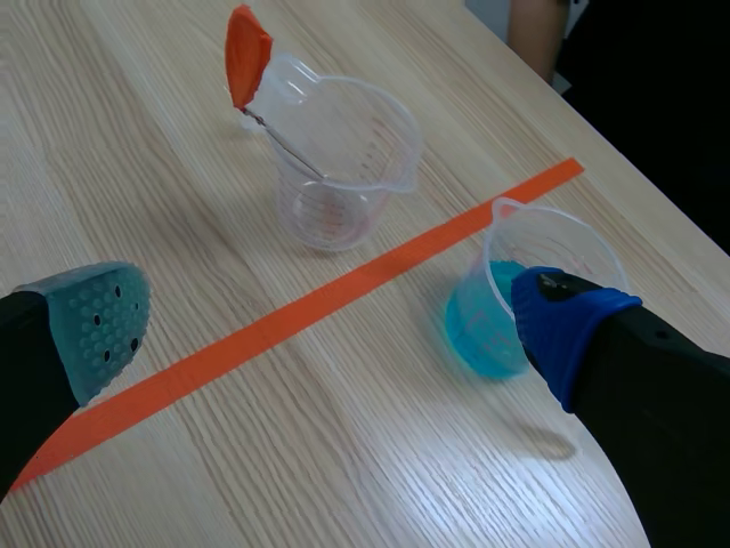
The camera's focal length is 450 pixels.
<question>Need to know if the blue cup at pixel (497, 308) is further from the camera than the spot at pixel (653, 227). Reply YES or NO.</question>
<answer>NO</answer>
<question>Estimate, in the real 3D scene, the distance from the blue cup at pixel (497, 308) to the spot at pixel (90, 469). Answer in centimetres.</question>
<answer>approx 22.5cm</answer>
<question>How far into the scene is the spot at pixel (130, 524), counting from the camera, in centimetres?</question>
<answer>21.7cm, roughly.</answer>
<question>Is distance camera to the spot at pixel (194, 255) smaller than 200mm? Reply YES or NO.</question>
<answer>NO</answer>
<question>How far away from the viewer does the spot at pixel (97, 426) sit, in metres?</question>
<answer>About 0.233m from the camera.</answer>
